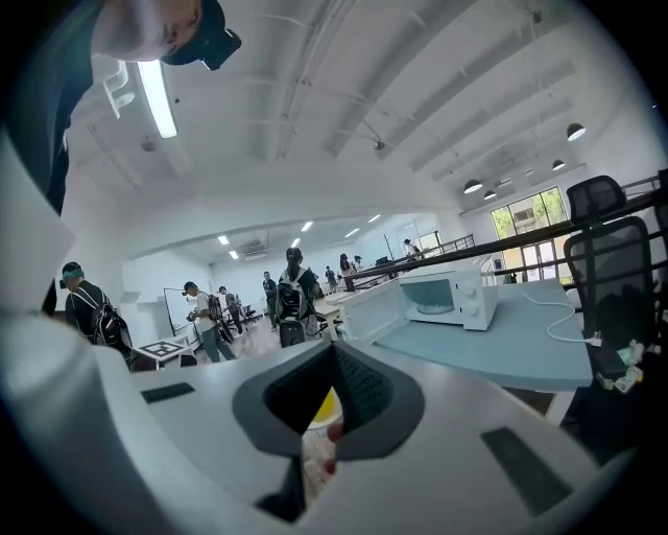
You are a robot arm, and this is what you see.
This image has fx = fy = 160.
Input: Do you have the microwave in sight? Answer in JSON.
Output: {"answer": true}
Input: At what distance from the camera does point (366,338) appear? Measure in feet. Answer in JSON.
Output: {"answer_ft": 2.2}
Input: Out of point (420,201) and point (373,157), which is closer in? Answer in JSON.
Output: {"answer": "point (373,157)"}
